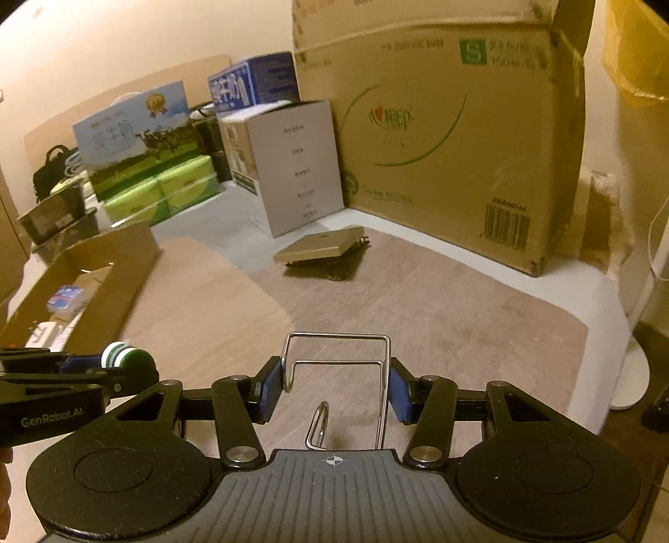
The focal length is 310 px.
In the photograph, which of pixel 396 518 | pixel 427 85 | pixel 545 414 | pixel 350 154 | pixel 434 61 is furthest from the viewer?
pixel 350 154

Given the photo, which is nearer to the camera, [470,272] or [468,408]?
[468,408]

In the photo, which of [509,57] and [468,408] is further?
[509,57]

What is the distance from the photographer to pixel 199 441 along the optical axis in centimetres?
21.4

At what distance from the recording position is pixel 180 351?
29.8 cm

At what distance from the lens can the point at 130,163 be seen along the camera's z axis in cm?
55.3

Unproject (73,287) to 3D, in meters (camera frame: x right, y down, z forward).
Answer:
(-0.421, -0.002, 0.378)

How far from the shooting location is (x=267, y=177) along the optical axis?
40.6 cm

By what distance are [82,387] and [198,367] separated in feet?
0.54

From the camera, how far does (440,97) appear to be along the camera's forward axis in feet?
0.92

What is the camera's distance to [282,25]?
1127 millimetres

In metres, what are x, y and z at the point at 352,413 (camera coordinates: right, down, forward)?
(0.014, 0.095, 0.226)

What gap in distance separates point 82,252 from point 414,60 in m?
0.62

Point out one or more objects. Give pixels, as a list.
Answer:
- bent silver wire rack (337,368)

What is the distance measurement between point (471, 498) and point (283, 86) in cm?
59.7

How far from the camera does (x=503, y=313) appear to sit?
0.28 m

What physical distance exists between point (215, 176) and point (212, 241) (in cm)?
25.3

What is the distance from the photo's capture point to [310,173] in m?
0.44
